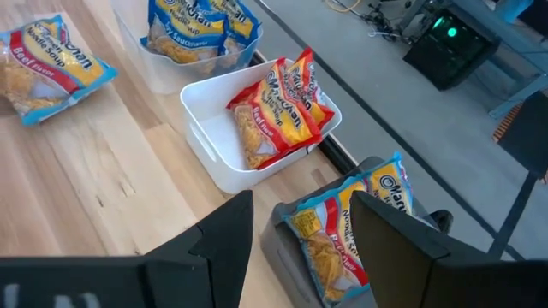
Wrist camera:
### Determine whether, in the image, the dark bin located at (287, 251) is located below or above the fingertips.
below

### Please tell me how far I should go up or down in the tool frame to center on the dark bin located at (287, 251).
15.5 centimeters down

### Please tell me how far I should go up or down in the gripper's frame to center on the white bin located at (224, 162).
6.2 centimeters down

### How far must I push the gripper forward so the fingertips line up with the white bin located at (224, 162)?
19.5 centimeters

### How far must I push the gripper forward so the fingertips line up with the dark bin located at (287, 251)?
15.8 centimeters

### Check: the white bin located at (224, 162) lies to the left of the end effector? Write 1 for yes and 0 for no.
1

